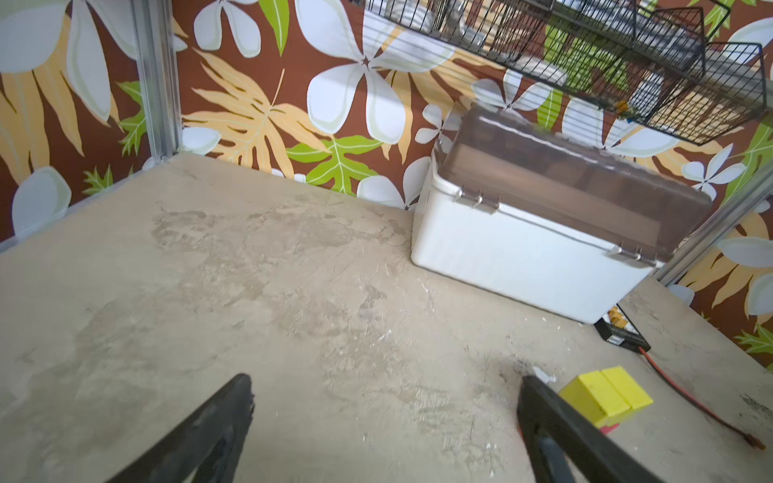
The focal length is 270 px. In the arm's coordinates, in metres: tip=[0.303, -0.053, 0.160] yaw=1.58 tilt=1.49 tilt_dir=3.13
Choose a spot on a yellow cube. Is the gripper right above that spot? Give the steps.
Yellow cube: pixel (605, 395)
Spot straight below the gripper: below the picture
Offset right in the picture ~ 0.198 m
Offset up in the picture ~ 0.063 m
Picture right, in the arm's axes = (cos(yaw), sin(yaw)) = (cos(1.58), sin(1.58)) = (-0.009, 1.000)
Picture up, in the arm's axes = (-sin(yaw), cos(yaw)) = (-1.000, -0.009)
Move = offset right * picture right + offset up * picture up = 0.198 * (-0.009, 1.000) + 0.063 * (-1.000, -0.009) = (-0.065, 0.197) m
New position = tip + move = (0.303, -0.053) + (-0.065, 0.197) = (0.238, 0.144) m
Length of the move = sqrt((-0.065)**2 + 0.197**2) = 0.207 m
Lined up (within 0.02 m)? 0.207 >= 0.02, so no
